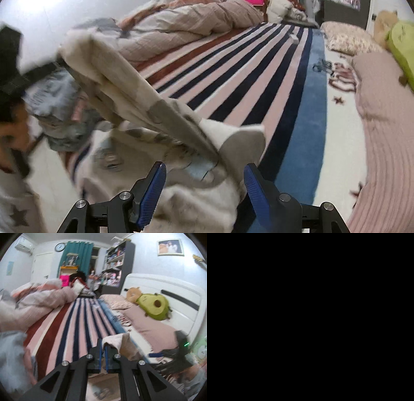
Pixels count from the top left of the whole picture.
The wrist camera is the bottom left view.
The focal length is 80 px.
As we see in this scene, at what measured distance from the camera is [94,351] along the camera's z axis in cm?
9.0

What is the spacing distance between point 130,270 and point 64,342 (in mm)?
1712

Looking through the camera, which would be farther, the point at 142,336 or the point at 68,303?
the point at 68,303

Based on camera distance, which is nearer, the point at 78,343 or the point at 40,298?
the point at 78,343

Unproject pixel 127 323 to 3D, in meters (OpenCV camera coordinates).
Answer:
(0.214, 0.034, 0.662)

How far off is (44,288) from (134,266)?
63.73 inches

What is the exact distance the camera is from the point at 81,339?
1.307 ft

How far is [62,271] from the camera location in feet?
6.639

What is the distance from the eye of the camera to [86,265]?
7.284ft

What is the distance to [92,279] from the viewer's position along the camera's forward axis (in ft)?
8.621

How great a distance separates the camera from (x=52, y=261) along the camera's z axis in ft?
5.789

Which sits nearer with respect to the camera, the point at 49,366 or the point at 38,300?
the point at 49,366

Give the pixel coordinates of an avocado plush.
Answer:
(154,305)

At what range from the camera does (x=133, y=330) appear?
0.573 metres

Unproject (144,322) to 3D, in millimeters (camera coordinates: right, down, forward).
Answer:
(347, 17, 588)

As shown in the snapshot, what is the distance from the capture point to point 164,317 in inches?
23.44

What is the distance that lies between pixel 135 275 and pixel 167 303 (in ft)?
2.716

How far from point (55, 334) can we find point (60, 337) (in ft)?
0.132
